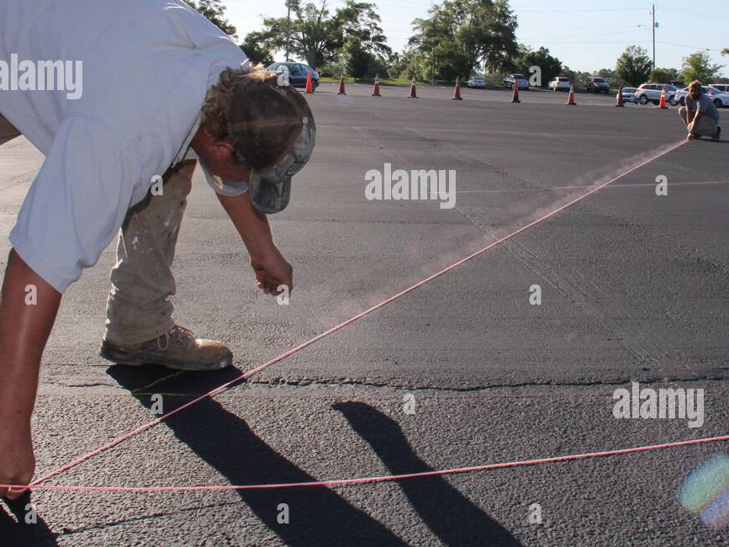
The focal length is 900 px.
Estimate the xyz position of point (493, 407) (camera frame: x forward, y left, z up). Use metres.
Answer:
(3.66, -0.52, -0.54)

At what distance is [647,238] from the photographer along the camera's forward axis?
7292 millimetres

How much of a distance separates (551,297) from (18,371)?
11.9 feet

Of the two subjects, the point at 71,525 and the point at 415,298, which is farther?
the point at 415,298

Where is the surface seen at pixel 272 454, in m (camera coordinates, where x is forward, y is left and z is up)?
(3.21, 0.32, -0.63)

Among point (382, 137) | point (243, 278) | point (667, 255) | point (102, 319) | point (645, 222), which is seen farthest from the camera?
point (382, 137)

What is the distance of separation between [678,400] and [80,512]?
7.82 ft

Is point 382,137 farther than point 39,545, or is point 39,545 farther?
point 382,137

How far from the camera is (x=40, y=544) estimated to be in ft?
8.61

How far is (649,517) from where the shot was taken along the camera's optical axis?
9.23ft

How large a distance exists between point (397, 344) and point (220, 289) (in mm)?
1379

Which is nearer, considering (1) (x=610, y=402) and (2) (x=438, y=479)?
(2) (x=438, y=479)

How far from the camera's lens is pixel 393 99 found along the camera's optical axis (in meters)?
33.0

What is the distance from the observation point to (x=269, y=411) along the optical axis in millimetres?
3573

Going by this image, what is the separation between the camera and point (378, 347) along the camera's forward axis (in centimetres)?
441

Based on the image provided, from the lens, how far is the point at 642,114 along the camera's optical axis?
98.3 ft

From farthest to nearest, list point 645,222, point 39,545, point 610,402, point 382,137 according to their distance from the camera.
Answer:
1. point 382,137
2. point 645,222
3. point 610,402
4. point 39,545

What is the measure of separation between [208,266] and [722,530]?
3884 millimetres

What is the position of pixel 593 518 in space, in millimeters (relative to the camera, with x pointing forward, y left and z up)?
(2799, -709, -758)

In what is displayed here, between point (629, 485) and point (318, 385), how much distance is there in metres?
1.38

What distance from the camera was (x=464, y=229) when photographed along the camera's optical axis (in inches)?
296

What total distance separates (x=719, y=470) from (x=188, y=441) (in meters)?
1.88

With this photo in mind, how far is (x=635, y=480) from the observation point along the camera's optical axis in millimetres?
3069
